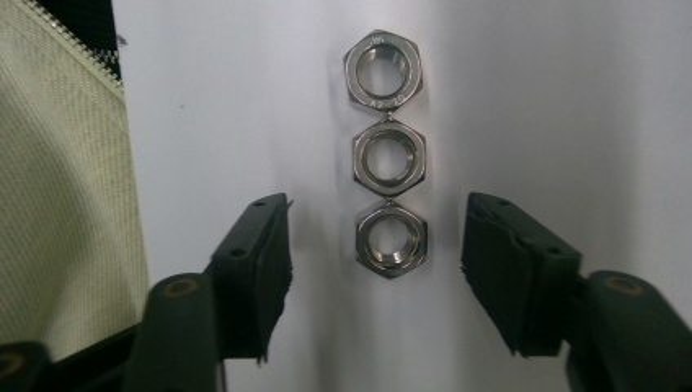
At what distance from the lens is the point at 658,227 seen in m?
0.108

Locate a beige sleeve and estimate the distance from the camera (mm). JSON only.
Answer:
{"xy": [66, 188], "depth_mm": 150}

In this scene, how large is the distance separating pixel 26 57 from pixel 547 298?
0.587 ft

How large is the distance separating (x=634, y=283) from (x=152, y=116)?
131 millimetres

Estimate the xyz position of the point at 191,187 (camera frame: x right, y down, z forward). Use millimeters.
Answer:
(-50, -3, 115)

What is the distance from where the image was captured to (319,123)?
11.1 cm

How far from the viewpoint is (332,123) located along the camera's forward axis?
0.111 metres

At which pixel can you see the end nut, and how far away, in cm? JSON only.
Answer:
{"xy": [392, 239], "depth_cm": 11.3}

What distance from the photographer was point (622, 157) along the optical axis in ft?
0.351

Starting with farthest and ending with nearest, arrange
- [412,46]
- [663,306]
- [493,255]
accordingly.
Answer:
[412,46], [493,255], [663,306]

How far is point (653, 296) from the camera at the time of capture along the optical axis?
0.060 m

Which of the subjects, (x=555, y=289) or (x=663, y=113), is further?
(x=663, y=113)

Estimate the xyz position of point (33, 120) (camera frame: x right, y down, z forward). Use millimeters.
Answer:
(-122, -30, 138)

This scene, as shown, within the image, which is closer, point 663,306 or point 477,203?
point 663,306

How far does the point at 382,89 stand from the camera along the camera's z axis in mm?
108

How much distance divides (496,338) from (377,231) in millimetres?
52

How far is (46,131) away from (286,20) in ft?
0.362

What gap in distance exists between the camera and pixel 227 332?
68 mm

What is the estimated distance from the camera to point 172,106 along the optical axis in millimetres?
113
